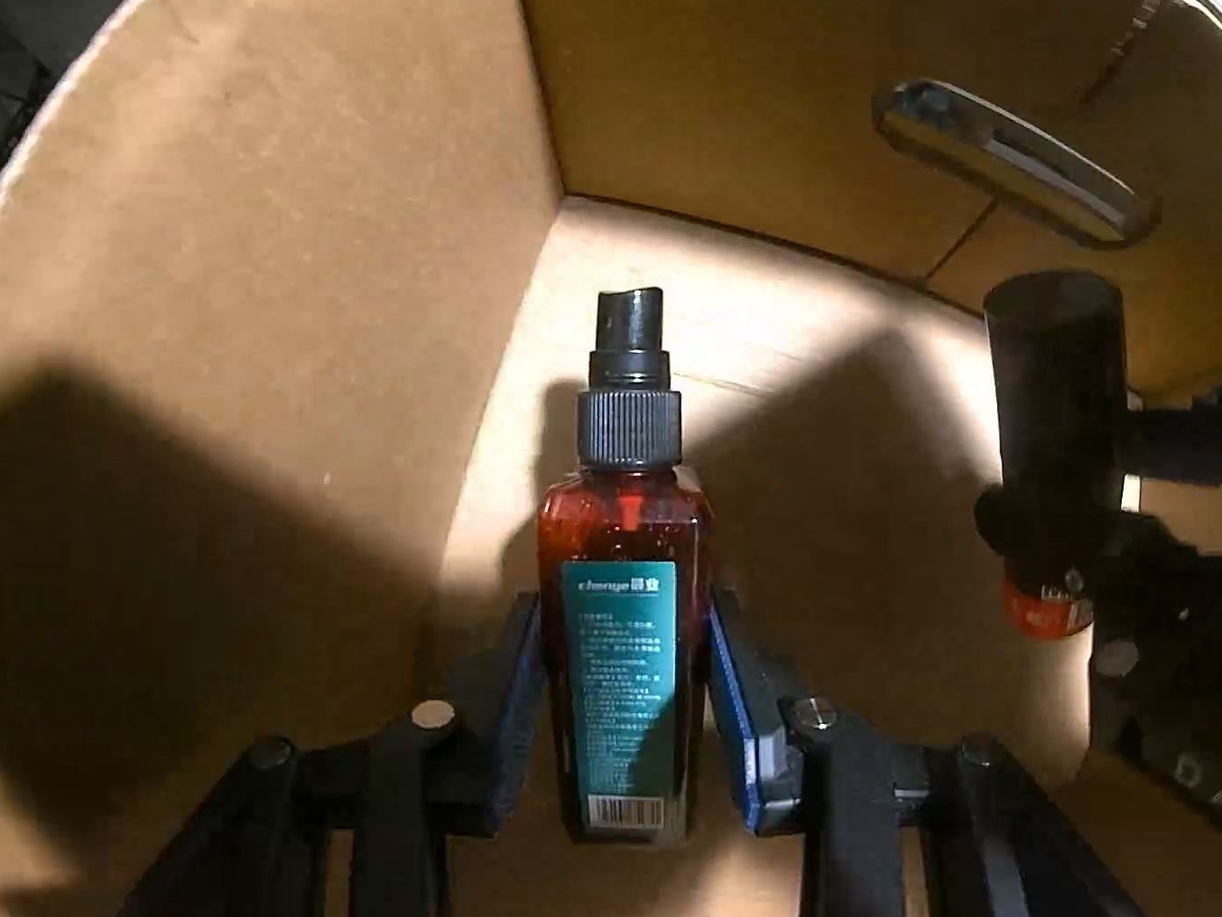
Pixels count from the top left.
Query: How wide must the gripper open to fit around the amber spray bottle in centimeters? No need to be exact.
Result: 3 centimetres
